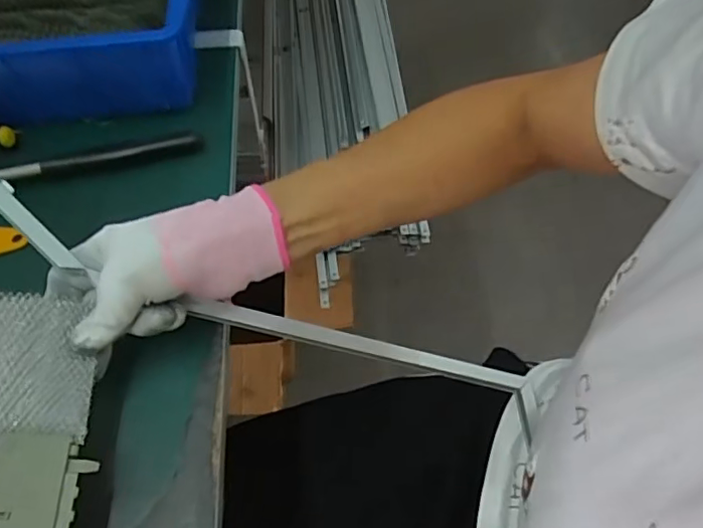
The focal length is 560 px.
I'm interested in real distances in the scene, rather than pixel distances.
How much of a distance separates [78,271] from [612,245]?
3.281 feet

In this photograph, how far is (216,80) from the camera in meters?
0.537

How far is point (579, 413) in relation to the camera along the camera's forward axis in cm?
28.4

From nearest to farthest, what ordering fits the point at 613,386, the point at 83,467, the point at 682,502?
the point at 682,502, the point at 613,386, the point at 83,467

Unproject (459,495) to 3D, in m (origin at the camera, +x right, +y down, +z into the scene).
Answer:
(0.086, 0.186, 0.458)

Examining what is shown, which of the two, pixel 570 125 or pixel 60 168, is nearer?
pixel 570 125

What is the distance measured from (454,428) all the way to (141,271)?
306 millimetres

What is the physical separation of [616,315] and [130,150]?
390mm

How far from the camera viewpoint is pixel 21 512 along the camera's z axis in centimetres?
28.7

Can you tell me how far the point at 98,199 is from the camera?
0.476 meters

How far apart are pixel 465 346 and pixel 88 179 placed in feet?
2.831

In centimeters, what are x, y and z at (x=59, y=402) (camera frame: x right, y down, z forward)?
(-17.2, 8.2, 32.2)

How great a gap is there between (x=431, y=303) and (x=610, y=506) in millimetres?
876

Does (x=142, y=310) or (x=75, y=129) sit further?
(x=75, y=129)

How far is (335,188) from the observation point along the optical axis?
0.369 m

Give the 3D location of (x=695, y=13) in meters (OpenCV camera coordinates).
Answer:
(0.158, -0.115, 0.272)

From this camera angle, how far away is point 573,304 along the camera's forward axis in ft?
3.752

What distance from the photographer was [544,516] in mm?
296

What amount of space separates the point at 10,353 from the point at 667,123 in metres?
0.376

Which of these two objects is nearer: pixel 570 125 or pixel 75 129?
pixel 570 125

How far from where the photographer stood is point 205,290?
1.125 feet

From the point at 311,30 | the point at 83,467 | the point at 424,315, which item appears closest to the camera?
the point at 83,467

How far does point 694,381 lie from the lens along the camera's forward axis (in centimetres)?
22.8
